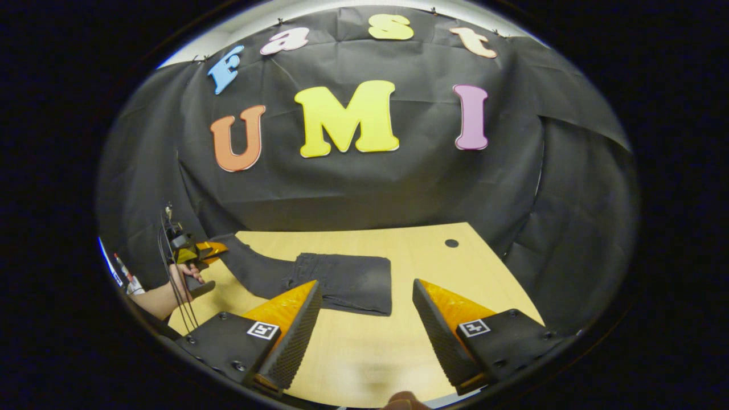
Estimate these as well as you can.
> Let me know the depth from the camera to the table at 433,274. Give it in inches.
19.3 in
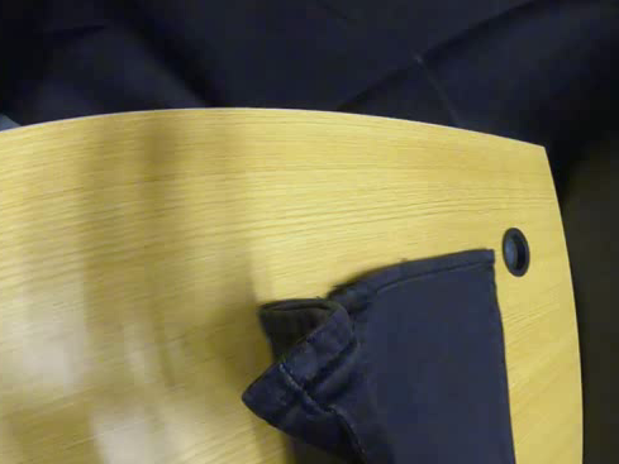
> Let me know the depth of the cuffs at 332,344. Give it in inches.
6.3 in
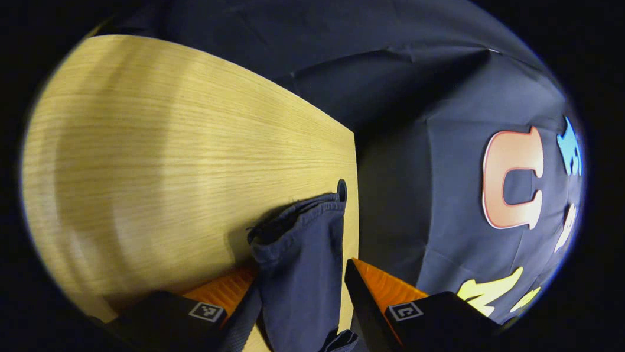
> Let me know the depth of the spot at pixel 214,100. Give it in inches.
4.2 in
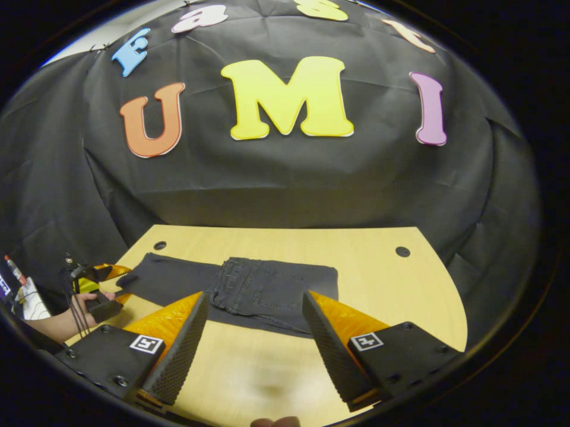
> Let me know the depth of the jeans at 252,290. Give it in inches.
15.2 in
